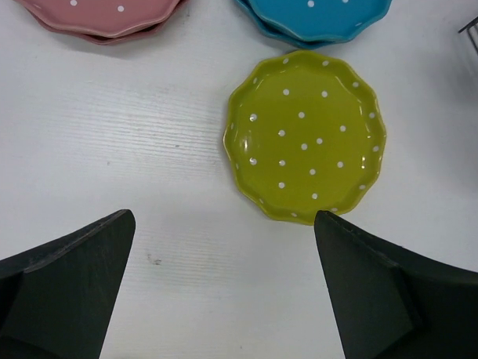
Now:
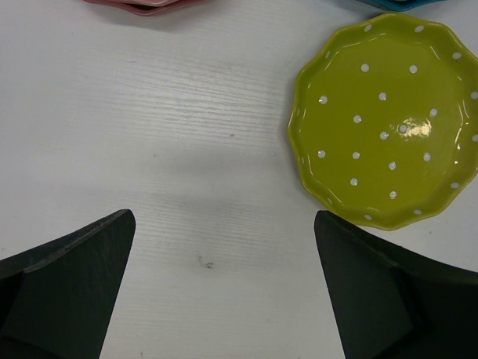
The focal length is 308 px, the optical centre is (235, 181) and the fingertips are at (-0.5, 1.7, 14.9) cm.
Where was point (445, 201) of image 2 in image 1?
[355, 200]
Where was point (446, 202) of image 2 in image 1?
[356, 201]
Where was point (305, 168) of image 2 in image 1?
[239, 174]
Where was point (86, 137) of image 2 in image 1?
[45, 146]
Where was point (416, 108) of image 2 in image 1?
[328, 125]
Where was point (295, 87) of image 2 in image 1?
[229, 106]
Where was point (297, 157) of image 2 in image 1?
[233, 164]
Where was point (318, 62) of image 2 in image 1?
[247, 86]
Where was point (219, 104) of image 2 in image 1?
[166, 120]
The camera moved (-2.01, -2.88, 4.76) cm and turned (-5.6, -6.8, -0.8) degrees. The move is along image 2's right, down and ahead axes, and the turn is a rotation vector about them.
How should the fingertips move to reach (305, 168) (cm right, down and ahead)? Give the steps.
Same point in image 1: (239, 174)
Lens distortion: small
Without the rotation = (239, 174) rotated by (5.6, 6.8, 0.8) degrees = (276, 144)
Shift in x = 276 - 305 = -29 px
Pixels from centre = 276 - 235 = 41 px
Depth = (focal length * move right - pixels from centre * move ahead) / shift = (308 * (-2.01) - 41 * 4.76) / (-29) = (-619.08 - 195.16) / (-29) = -814.24 / (-29) = 28.1 cm
Right of the camera = (x - centre x) * depth / focal length = (305 - 235) * 28.1 / 308 = 6.4 cm
Down from the camera = (y - centre y) * depth / focal length = (168 - 181) * 28.1 / 308 = -1.2 cm
From the fingertips = (right, down, depth) - fingertips = (6.4, -1.2, 28.1) - (-0.5, 1.7, 14.9) = (6.9, -2.9, 13.2) cm
Between the fingers? no
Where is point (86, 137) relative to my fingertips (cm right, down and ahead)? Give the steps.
Same point in image 1: (45, 146)
Lens distortion: small
Without the rotation = (45, 146) rotated by (5.6, 6.8, 0.8) degrees = (90, 116)
Shift in y = 116 - 137 = -21 px
Pixels from centre = 116 - 181 = -65 px
Depth = (focal length * move down - pixels from centre * move ahead) / shift = (308 * (-2.88) - (-65) * 4.76) / (-21) = (-887.04 - (-309.4)) / (-21) = -577.64 / (-21) = 27.5 cm
Right of the camera ≈ -13.5 cm
Down from the camera ≈ -4.0 cm
From the fingertips = (right, down, depth) - fingertips = (-13.5, -4.0, 27.5) - (-0.5, 1.7, 14.9) = (-13.0, -5.7, 12.6) cm
Between the fingers? no
